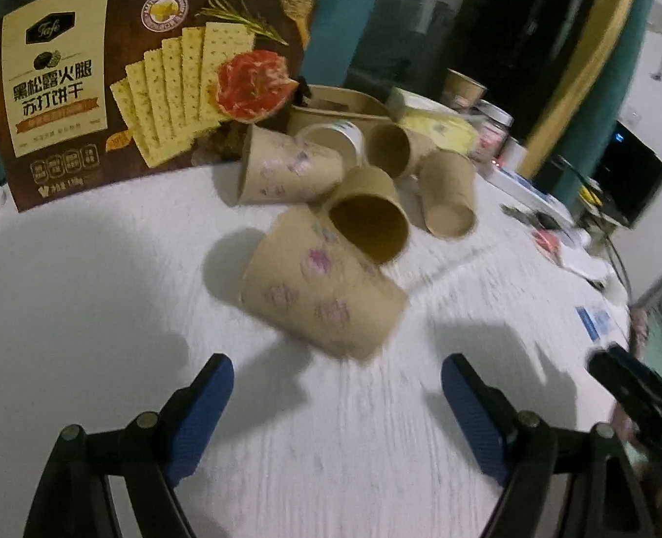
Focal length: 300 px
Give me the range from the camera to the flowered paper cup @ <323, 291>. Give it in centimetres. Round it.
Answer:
15 centimetres
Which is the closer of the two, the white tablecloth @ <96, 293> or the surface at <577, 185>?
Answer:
The white tablecloth @ <96, 293>
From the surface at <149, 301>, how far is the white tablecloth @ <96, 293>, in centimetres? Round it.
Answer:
5 centimetres
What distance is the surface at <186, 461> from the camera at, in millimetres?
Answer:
67 millimetres
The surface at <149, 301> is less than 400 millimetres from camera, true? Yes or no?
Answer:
Yes
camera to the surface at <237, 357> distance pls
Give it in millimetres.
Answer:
172 millimetres
